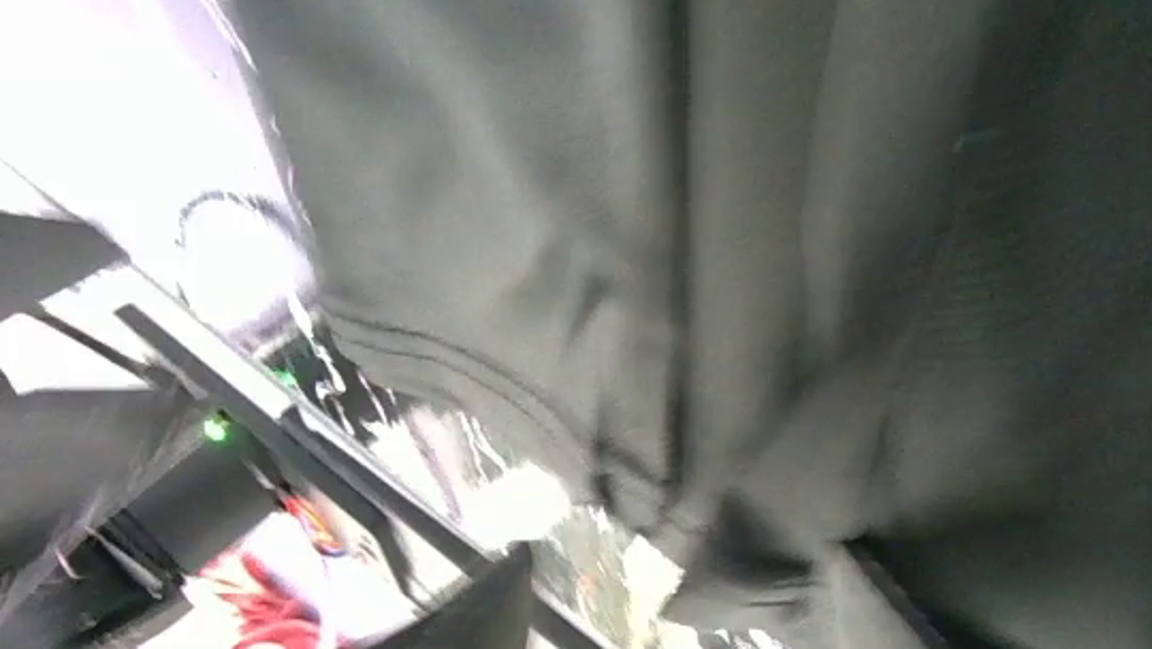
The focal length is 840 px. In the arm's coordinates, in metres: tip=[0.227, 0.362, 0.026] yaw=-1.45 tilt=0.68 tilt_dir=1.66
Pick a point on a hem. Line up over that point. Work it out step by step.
Hem: at (481, 370)
Where the gripper would land: (746, 490)
Gap right in the image: about -0.076 m
Gap up in the image: about -0.012 m (measured in the arm's xy plane; from this camera angle, the point appears above the landing spot)
Image right, in the arm's axes = (cos(yaw), sin(yaw)) = (cos(-1.45), sin(-1.45)) = (0.121, -0.993)
Image up, in the arm's axes = (-sin(yaw), cos(yaw)) = (0.993, 0.121)
Move = gap right * image right + gap up * image up = -0.076 * (0.121, -0.993) + (-0.012) * (0.993, 0.121) = (-0.021, 0.074) m
Target = tip + move = (0.227, 0.362) + (-0.021, 0.074) = (0.206, 0.436) m
Distance to move = sqrt((-0.021)^2 + 0.074^2) = 0.077 m
Lined up to begin with (within 0.02 m)? 0.077 >= 0.02, so no
